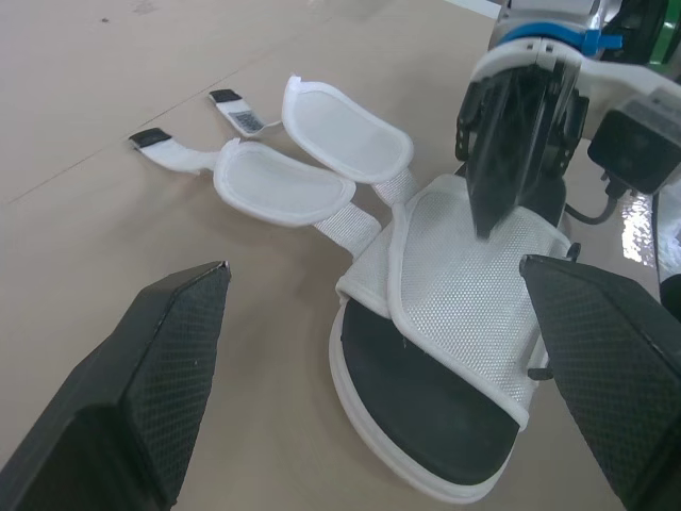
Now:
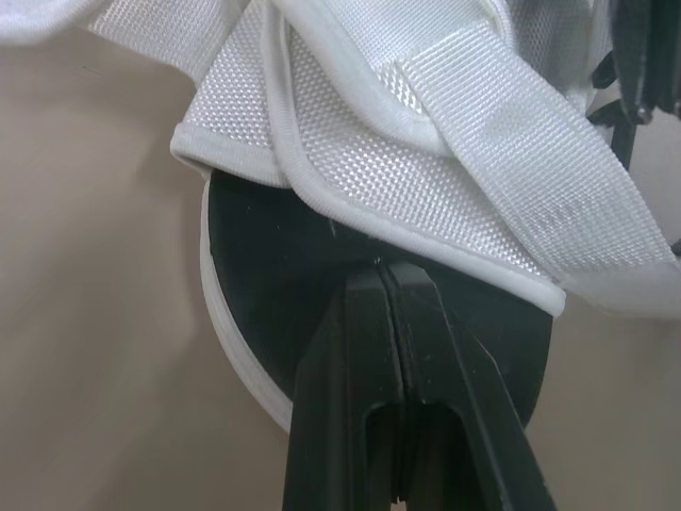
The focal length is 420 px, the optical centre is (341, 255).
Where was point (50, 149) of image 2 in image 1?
[244, 270]
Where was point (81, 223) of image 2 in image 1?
[256, 305]
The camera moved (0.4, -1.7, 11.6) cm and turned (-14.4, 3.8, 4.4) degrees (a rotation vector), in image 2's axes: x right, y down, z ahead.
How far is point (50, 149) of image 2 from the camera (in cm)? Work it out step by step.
Same point in image 1: (244, 270)
Lens distortion: small
Without the rotation = (244, 270) rotated by (14.4, -3.8, -4.4) degrees = (209, 171)
Parallax in x = 209 - 50 = 159 px
Pixels from centre = 209 - 341 = -132 px
Depth = (focal length * move right - pixels from centre * move ahead) / parallax = (420 * 0.4 - (-132) * 11.6) / 159 = (168 - (-1531.2)) / 159 = 1699.2 / 159 = 10.7 cm
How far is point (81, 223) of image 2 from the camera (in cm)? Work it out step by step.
Same point in image 1: (256, 305)
Lens distortion: small
Without the rotation = (256, 305) rotated by (14.4, -3.8, -4.4) degrees = (227, 206)
Parallax in x = 227 - 81 = 146 px
Pixels from centre = 227 - 341 = -114 px
Depth = (focal length * move right - pixels from centre * move ahead) / parallax = (420 * 0.4 - (-114) * 11.6) / 146 = (168 - (-1322.4)) / 146 = 1490.4 / 146 = 10.2 cm
